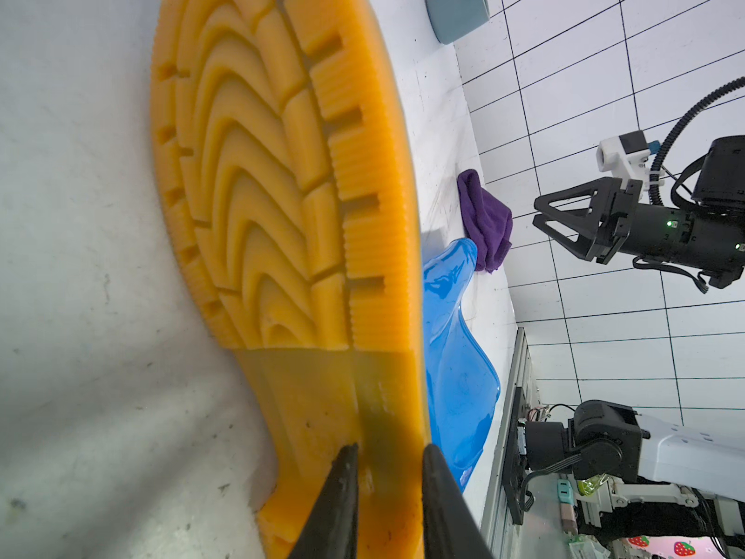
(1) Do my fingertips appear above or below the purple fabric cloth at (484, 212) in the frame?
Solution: In the frame, the fingertips are below the purple fabric cloth at (484, 212).
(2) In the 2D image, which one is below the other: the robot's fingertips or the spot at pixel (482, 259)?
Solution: In the 2D image, the robot's fingertips are below the spot at pixel (482, 259).
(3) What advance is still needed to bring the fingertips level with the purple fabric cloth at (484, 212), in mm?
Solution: 357 millimeters.
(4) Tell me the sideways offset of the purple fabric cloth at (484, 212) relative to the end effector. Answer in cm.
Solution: It comes to 14.7 centimeters to the right.
